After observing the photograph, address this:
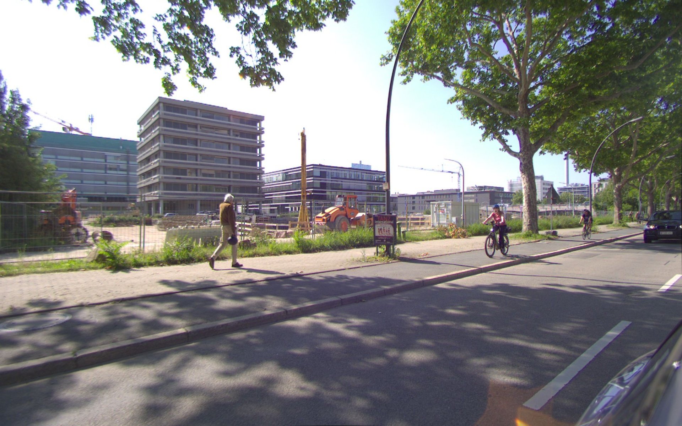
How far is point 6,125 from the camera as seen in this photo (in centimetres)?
1697

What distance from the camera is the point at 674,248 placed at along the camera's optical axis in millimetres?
14748

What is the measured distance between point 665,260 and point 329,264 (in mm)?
10883

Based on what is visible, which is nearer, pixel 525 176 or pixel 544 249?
pixel 544 249

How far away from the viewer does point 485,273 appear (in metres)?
9.30

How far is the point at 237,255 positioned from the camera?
362 inches

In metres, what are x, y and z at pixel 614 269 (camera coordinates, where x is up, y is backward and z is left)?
(-1.57, -9.50, -7.49)

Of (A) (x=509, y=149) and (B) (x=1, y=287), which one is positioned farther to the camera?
(A) (x=509, y=149)

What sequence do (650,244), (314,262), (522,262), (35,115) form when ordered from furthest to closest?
(35,115) > (650,244) > (522,262) > (314,262)

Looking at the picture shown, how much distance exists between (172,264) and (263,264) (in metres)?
2.46

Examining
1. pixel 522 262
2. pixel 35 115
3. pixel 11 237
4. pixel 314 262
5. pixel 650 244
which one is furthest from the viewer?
pixel 35 115

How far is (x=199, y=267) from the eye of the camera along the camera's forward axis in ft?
29.9

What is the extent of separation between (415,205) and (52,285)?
17458mm

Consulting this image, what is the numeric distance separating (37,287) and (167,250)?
385cm

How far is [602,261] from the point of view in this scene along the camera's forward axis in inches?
445

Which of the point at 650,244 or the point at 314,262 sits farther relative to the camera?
the point at 650,244

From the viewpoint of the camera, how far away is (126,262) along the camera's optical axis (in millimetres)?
9009

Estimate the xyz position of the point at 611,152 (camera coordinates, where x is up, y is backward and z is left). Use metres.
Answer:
(5.14, -33.47, -26.08)

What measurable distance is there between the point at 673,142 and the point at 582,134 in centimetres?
1145

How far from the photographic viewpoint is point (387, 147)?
11214 millimetres

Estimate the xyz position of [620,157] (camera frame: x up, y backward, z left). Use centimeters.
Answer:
(468, -3316, -2674)

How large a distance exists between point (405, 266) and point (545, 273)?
3.62m

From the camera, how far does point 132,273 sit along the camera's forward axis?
8.06m
